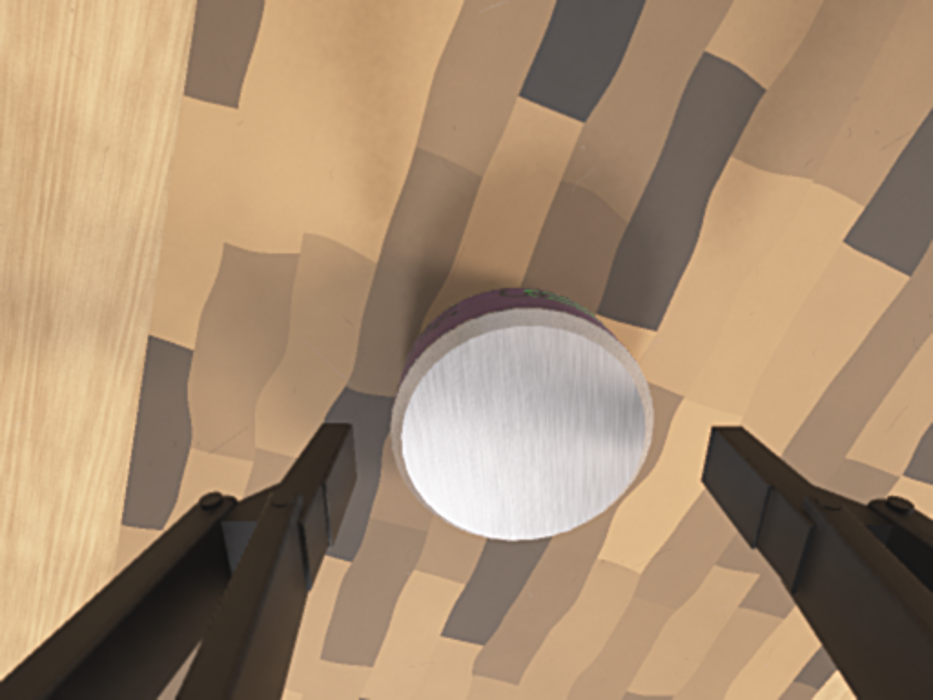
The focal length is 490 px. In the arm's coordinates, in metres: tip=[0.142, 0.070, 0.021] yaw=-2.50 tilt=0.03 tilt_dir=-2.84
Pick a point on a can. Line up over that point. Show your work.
Can: at (520, 416)
Spot straight below the gripper: (525, 433)
Gap right in the picture: about -0.002 m
Gap up in the picture: about 0.005 m
Picture right, in the arm's axes = (cos(yaw), sin(yaw)) = (cos(-2.50), sin(-2.50)) = (-0.801, -0.598)
Picture up, in the arm's axes = (-sin(yaw), cos(yaw)) = (0.598, -0.801)
Move = gap right * picture right + gap up * picture up = -0.002 * (-0.801, -0.598) + 0.005 * (0.598, -0.801) = (0.005, -0.003) m
Target = tip + move = (0.142, 0.070) + (0.005, -0.003) = (0.147, 0.067) m
Distance to move = sqrt(0.005^2 + (-0.003)^2) = 0.006 m
Lined up to begin with (within 0.02 m)? 0.006 < 0.02, so yes
